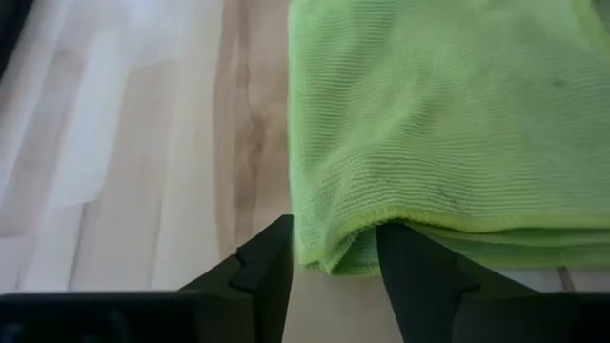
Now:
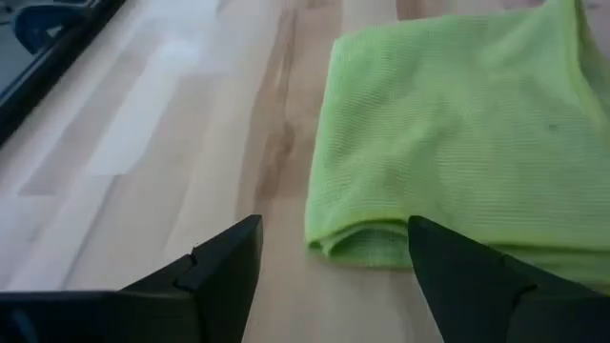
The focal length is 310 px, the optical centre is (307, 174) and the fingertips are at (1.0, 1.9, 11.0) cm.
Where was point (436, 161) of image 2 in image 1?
[428, 142]
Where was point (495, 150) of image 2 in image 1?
[495, 119]
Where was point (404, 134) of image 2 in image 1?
[388, 113]
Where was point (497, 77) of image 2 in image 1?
[487, 23]
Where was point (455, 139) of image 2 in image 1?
[447, 112]
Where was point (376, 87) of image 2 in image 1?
[348, 57]
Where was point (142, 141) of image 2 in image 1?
[103, 158]
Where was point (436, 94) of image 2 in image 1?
[417, 57]
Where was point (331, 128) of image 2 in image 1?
[304, 118]
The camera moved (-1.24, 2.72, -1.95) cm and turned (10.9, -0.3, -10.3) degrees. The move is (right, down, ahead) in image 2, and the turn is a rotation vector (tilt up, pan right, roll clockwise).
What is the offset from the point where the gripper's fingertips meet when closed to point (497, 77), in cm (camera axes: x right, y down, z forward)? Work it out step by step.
Same point in image 1: (487, 23)
Lens distortion: small
Without the rotation = (487, 23) rotated by (-10.9, 0.3, 10.3) degrees = (496, 122)
Parallax in y = 122 - 77 = 45 px
Pixels from centre = 122 - 174 = -52 px
Depth = (focal length * move down - pixels from centre * move ahead) / parallax = (310 * 2.72 - (-52) * (-1.95)) / 45 = (843.2 - 101.4) / 45 = 741.8 / 45 = 16.5 cm
Right of the camera = (x - centre x) * depth / focal length = (497 - 307) * 16.5 / 310 = 10.1 cm
Down from the camera = (y - centre y) * depth / focal length = (77 - 174) * 16.5 / 310 = -5.2 cm
Offset = (right, down, depth) - fingertips = (10.1, -5.2, 16.5) - (1.0, 1.9, 11.0) = (9.1, -7.1, 5.5) cm
Between the fingers? no
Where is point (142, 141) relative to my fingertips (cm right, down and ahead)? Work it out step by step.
Same point in image 1: (103, 158)
Lens distortion: small
Without the rotation = (103, 158) rotated by (-10.9, 0.3, 10.3) degrees = (107, 181)
Parallax in y = 181 - 141 = 40 px
Pixels from centre = 181 - 174 = 7 px
Depth = (focal length * move down - pixels from centre * move ahead) / parallax = (310 * 2.72 - 7 * (-1.95)) / 40 = (843.2 - (-13.65)) / 40 = 856.85 / 40 = 21.4 cm
Right of the camera = (x - centre x) * depth / focal length = (142 - 307) * 21.4 / 310 = -11.4 cm
Down from the camera = (y - centre y) * depth / focal length = (141 - 174) * 21.4 / 310 = -2.3 cm
Offset = (right, down, depth) - fingertips = (-11.4, -2.3, 21.4) - (1.0, 1.9, 11.0) = (-12.4, -4.2, 10.4) cm
Between the fingers? no
